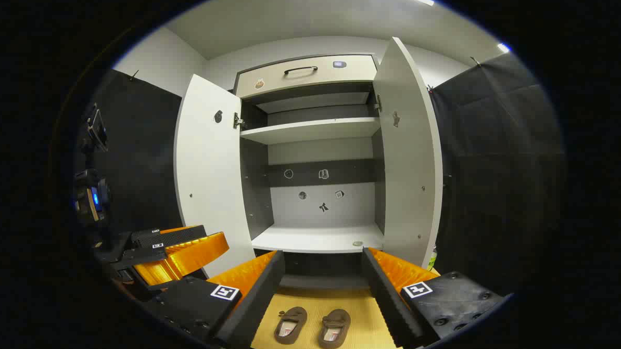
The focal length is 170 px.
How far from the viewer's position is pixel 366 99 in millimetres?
605

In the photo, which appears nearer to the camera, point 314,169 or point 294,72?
point 294,72

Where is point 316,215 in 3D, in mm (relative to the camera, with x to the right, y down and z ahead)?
(29, 220, 771)

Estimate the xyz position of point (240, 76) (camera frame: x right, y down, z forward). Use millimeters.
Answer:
(-291, -451, 514)

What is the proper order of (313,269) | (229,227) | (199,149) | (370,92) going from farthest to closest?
(313,269) → (370,92) → (229,227) → (199,149)

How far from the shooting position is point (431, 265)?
51.4 cm

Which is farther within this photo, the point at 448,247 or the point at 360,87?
the point at 448,247

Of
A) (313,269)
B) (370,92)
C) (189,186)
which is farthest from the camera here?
(313,269)

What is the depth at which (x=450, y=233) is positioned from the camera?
2.324ft

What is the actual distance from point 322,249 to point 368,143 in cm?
53.8

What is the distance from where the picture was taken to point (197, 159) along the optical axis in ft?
1.112

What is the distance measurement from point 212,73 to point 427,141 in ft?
8.288

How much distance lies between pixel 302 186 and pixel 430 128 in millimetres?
644

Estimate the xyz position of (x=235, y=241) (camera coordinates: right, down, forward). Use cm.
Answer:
(-24.2, 23.9, 44.7)

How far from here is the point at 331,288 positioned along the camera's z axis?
18.49 inches

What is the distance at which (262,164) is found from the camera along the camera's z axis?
0.733 m

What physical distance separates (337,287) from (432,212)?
19.61 inches

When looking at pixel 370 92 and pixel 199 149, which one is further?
pixel 370 92

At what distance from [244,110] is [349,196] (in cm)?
61.0

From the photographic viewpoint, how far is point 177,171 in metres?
0.276

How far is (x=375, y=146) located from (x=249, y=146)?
1.673 ft

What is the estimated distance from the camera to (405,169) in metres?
0.306

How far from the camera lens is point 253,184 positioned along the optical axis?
64.2cm
